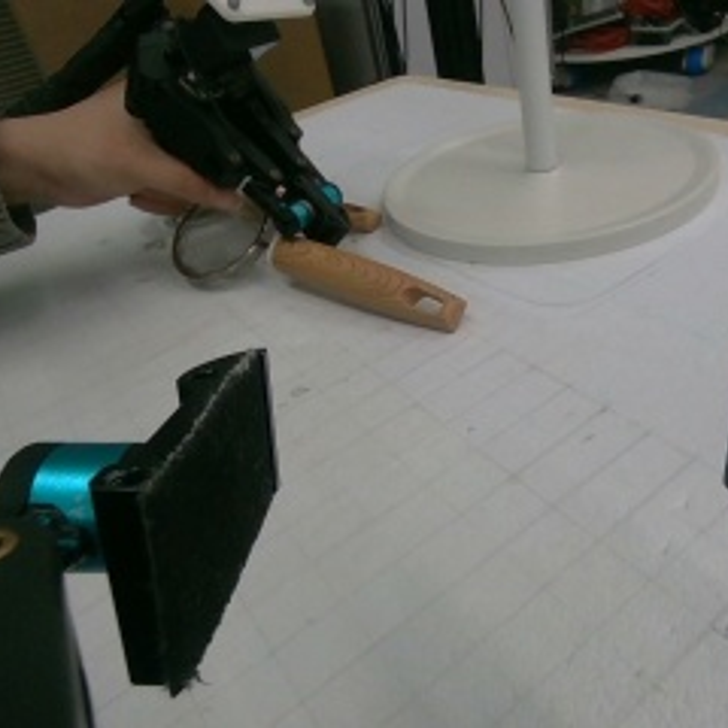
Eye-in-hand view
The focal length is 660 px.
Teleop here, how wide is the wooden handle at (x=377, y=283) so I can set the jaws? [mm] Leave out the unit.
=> 24
